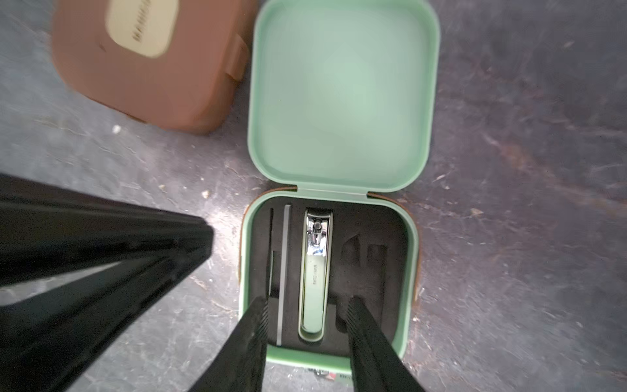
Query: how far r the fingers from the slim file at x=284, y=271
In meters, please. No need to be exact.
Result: 0.06 meters
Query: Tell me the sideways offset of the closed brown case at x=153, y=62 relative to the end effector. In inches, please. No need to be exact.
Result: Left: 4 inches
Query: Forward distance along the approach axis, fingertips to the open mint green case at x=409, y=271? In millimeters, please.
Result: 42 millimeters
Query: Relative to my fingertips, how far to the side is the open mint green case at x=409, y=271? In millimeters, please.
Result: Right: 64 millimeters
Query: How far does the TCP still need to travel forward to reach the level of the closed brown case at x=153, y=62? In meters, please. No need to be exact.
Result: 0.08 meters
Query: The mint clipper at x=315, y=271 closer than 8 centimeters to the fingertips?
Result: Yes
